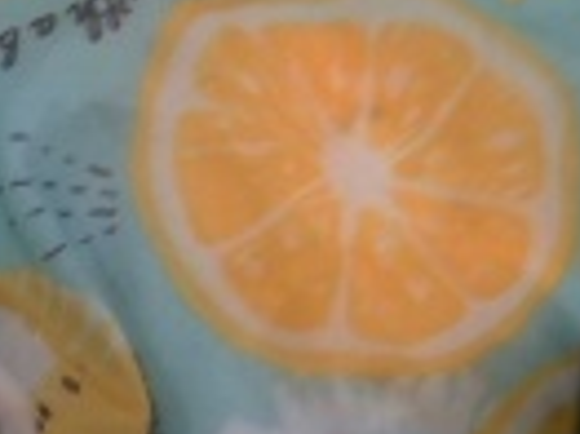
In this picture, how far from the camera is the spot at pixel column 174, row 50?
4.6 inches from the camera.
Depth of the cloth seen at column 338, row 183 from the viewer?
Roughly 4.4 inches.
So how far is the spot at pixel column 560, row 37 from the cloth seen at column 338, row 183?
Approximately 1.3 inches.
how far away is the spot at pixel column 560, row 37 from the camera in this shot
Roughly 4.8 inches.
